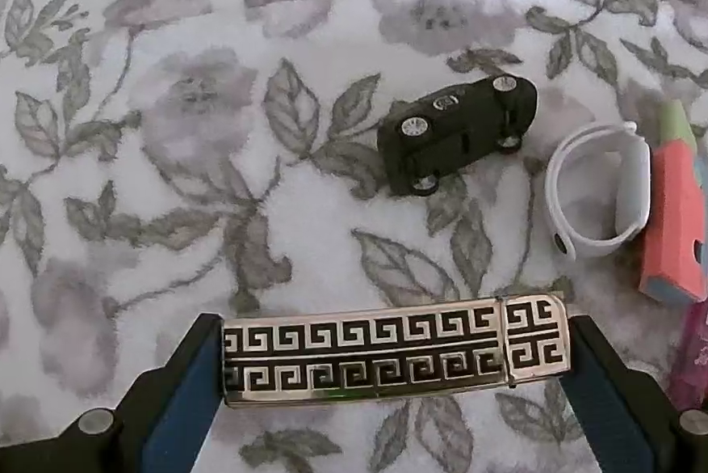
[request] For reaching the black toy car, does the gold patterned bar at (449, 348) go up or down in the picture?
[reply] up
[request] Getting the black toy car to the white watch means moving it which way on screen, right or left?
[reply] right
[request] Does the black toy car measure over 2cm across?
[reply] yes
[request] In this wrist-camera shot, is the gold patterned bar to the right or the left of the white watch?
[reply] left
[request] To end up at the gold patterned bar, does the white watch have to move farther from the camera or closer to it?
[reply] closer
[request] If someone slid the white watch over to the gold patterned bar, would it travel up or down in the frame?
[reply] down
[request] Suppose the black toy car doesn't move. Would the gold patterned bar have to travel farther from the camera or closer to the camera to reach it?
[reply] farther
